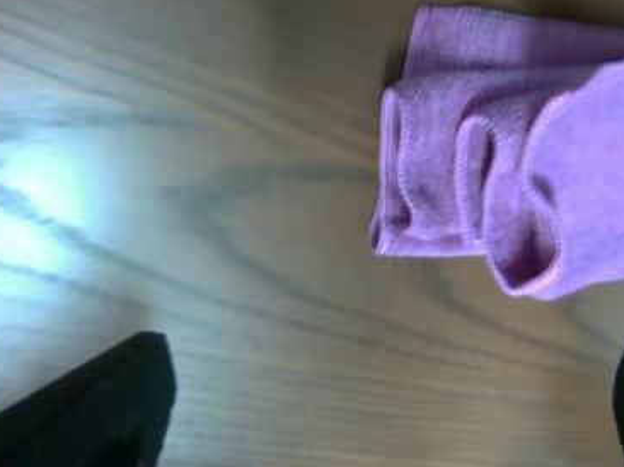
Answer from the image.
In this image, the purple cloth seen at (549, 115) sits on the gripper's right.
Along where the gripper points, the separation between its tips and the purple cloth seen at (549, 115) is 0.16 m.
